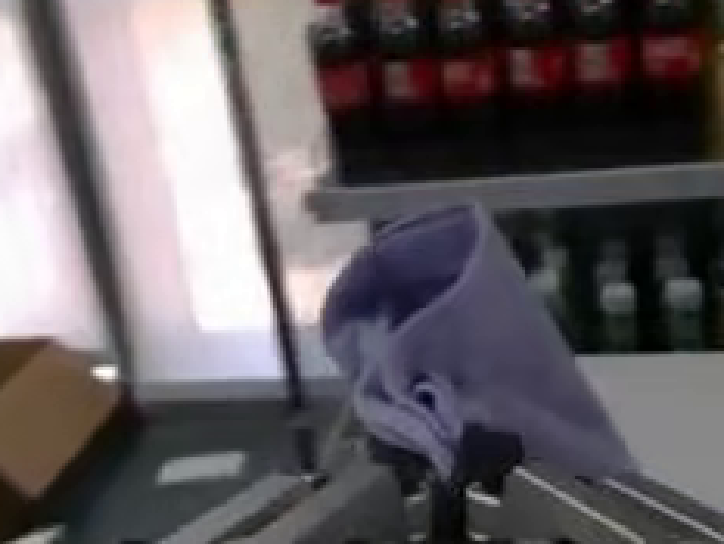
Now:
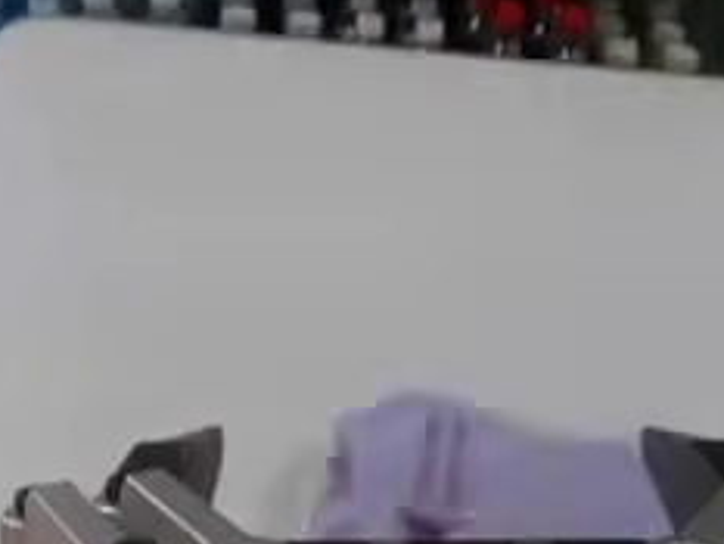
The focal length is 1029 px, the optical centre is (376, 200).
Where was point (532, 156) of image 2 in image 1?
out of view
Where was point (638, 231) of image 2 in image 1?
out of view
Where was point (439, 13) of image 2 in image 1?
out of view
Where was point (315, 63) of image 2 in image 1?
out of view
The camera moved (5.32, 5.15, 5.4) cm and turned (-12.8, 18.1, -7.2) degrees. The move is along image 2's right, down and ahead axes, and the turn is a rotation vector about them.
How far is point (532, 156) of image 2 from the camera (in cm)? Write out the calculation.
Match in image 1: out of view, so can't triangulate
Depth ≈ 50.9 cm
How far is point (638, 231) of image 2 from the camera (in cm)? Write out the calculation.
Match in image 1: out of view, so can't triangulate
Depth ≈ 46.5 cm
